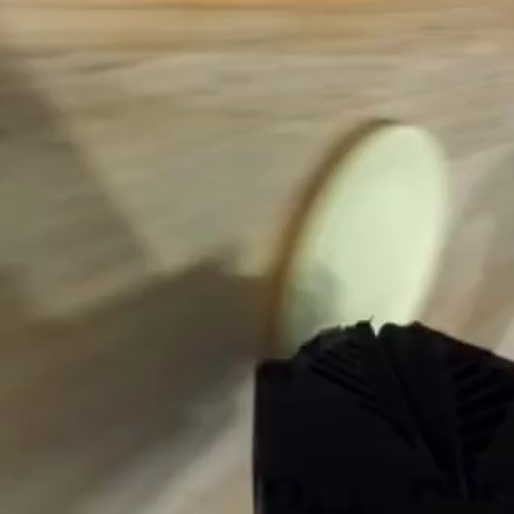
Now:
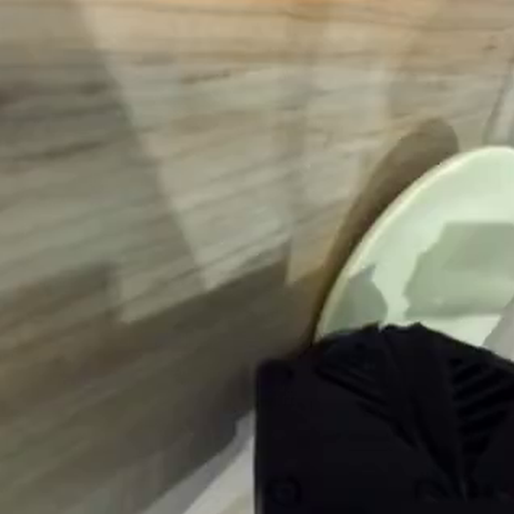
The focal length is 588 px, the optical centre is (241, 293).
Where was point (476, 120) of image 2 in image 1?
[433, 100]
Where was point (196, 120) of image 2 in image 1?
[105, 106]
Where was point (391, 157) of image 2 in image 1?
[337, 138]
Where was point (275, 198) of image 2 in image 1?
[207, 179]
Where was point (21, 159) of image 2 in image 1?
out of view
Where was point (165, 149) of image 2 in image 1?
[76, 134]
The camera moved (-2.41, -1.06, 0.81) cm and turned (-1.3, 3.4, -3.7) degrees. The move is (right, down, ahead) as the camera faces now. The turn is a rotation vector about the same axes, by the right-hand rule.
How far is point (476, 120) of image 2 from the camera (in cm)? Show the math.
Same point in image 1: (433, 100)
Lens distortion: small
With the camera's turn undone = (433, 100) rotated by (1.3, -3.4, 3.7) degrees = (409, 100)
Parallax in x = 409 − 476 = -67 px
Pixels from centre = 409 − 241 = 168 px
Depth = (focal length × move right − pixels from centre × move ahead) / parallax = (588 × (-2.41) − 168 × 0.81) / (-67) = (-1417.08 − 136.08) / (-67) = -1553.16 / (-67) = 23.2 cm
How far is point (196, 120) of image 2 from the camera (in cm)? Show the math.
Same point in image 1: (105, 106)
Lens distortion: small
With the camera's turn undone = (105, 106) rotated by (1.3, -3.4, 3.7) degrees = (80, 78)
Parallax in x = 80 − 196 = -116 px
Pixels from centre = 80 − 241 = -161 px
Depth = (focal length × move right − pixels from centre × move ahead) / parallax = (588 × (-2.41) − (-161) × 0.81) / (-116) = (-1417.08 − (-130.41)) / (-116) = -1286.67 / (-116) = 11.1 cm
